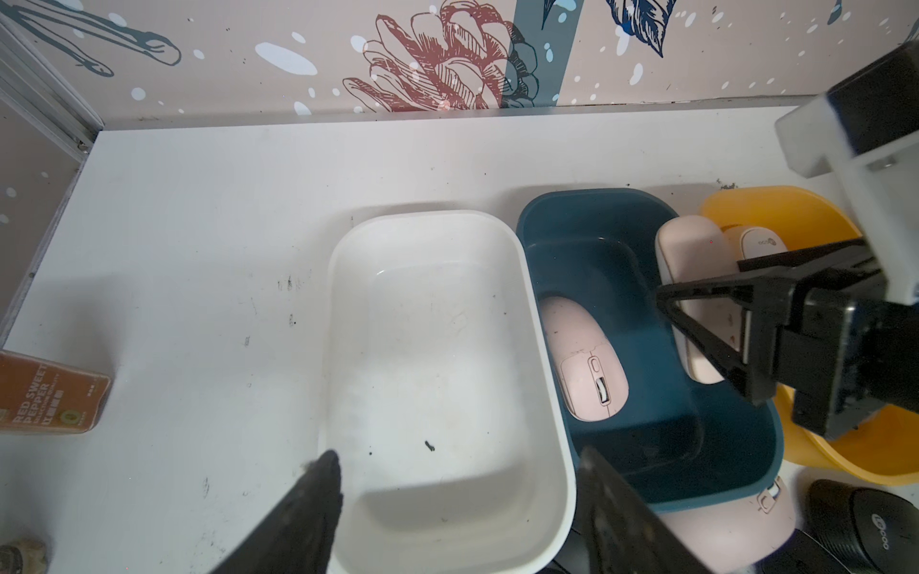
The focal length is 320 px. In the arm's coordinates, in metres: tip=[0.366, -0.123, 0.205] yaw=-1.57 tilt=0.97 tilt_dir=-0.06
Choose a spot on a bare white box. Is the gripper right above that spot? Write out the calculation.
Bare white box: at (428, 318)
Where the gripper would land: (437, 465)
Offset right in the picture ≈ -0.011 m
Offset up in the picture ≈ 0.118 m
Picture right, in the arm's axes = (cos(yaw), sin(yaw)) = (cos(-1.57), sin(-1.57)) = (0.001, -1.000)
Picture up, in the arm's axes = (-sin(yaw), cos(yaw)) = (1.000, 0.001)
Move = offset right × picture right + offset up × picture up = -0.011 × (0.001, -1.000) + 0.118 × (1.000, 0.001) = (0.118, 0.011) m
Goal = tip + move = (0.366, -0.123) + (0.118, 0.011) = (0.484, -0.112) m
Length of the move = √(0.118² + 0.011²) = 0.119 m
Lined up (within 0.02 m)? 0.119 ≥ 0.02, so no
